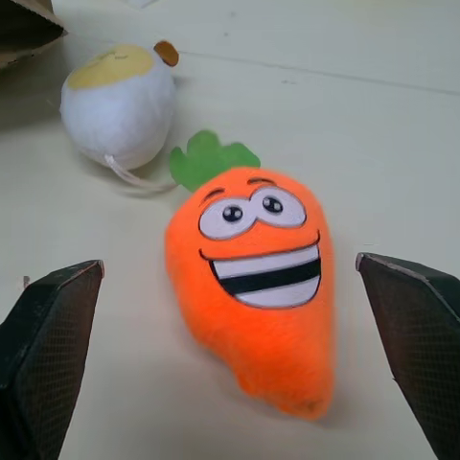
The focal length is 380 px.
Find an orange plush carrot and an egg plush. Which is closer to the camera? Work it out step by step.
Orange plush carrot: pixel (250, 261), depth ≈ 13.9 cm
Egg plush: pixel (118, 100), depth ≈ 18.9 cm
Depths: 13.9 < 18.9
Answer: orange plush carrot
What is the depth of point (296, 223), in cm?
14.8
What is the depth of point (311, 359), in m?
0.12
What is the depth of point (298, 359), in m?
0.12
